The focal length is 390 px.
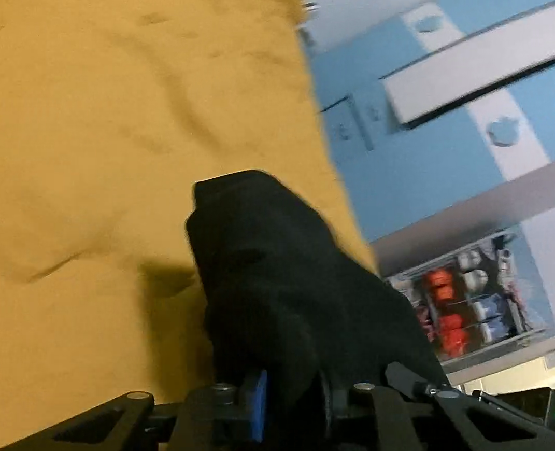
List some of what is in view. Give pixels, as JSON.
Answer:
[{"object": "pants", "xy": [290, 291]}]

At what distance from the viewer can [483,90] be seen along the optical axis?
147.4 cm

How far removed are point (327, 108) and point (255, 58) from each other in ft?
4.74

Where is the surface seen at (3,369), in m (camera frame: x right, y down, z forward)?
(-0.129, 0.061, 0.137)

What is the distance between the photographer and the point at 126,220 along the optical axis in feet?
0.82

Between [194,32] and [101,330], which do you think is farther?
[194,32]

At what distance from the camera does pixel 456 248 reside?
1.80 meters

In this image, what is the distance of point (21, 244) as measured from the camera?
0.18m

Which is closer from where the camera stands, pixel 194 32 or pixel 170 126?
pixel 170 126

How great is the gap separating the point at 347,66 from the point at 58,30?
1.98m

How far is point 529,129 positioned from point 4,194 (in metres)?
1.68

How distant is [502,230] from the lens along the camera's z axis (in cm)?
162.4

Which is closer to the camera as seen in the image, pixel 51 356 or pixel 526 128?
pixel 51 356

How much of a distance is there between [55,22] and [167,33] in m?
0.16

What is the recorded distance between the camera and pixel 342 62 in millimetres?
2053

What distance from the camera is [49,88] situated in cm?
23.8

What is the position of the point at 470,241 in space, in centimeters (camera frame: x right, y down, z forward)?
(96.6, 5.7, 177.8)

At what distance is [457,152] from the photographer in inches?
58.56
